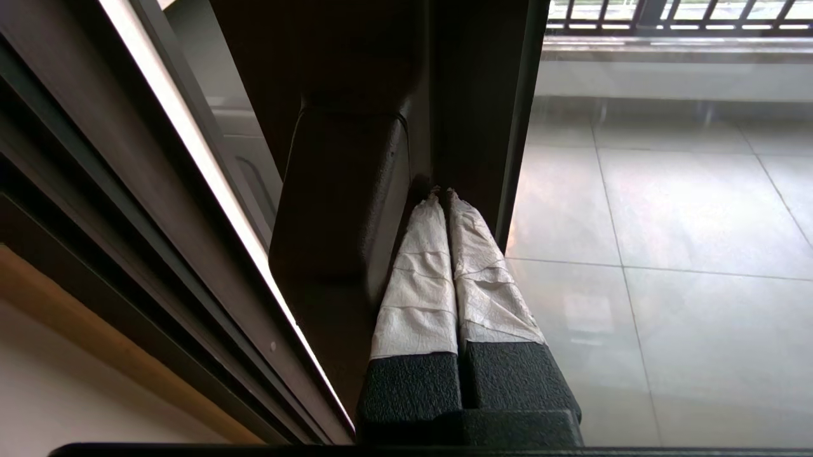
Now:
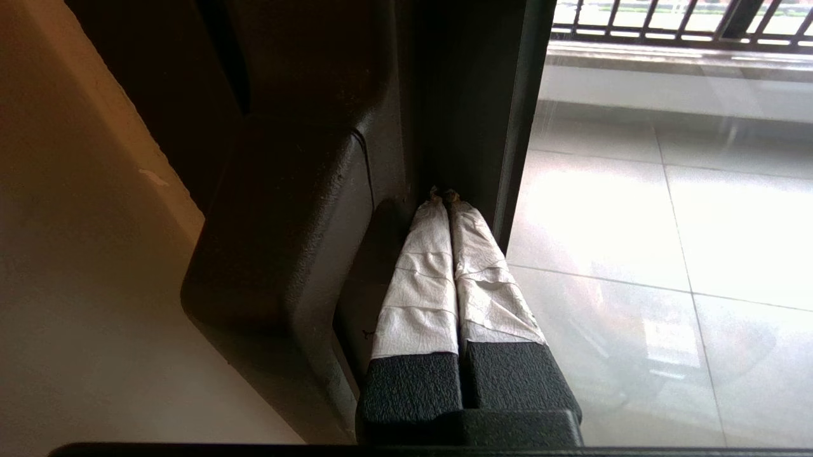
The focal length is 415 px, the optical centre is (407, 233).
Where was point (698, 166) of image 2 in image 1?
[626, 147]
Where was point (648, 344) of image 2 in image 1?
[581, 317]
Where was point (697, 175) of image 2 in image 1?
[625, 155]
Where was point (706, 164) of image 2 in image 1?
[634, 145]
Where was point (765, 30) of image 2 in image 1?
[675, 17]
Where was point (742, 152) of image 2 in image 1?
[667, 131]
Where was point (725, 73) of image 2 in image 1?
[643, 58]
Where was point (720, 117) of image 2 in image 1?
[645, 100]
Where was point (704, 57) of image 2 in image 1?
[625, 44]
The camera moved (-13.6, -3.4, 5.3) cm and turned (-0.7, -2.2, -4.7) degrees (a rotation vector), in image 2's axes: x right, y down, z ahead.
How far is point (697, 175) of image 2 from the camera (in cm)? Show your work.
Same point in image 1: (625, 155)
Lens distortion: small
Without the rotation = (625, 155) rotated by (0.7, 2.2, 4.7) degrees = (652, 167)
Disparity in x = 652 - 697 = -45 px
Pixels from centre = 652 - 407 = 245 px
Depth = (focal length * move right - pixels from centre * move ahead) / disparity = (415 * (-13.6) - 245 * 5.3) / (-45) = (-5644 - 1298.5) / (-45) = -6942.5 / (-45) = 154.3 cm
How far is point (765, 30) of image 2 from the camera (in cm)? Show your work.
Same point in image 1: (675, 17)
Lens distortion: small
Without the rotation = (675, 17) rotated by (0.7, 2.2, 4.7) degrees = (718, 29)
Disparity in x = 718 - 765 = -47 px
Pixels from centre = 718 - 407 = 311 px
Depth = (focal length * move right - pixels from centre * move ahead) / disparity = (415 * (-13.6) - 311 * 5.3) / (-47) = (-5644 - 1648.3) / (-47) = -7292.3 / (-47) = 155.2 cm
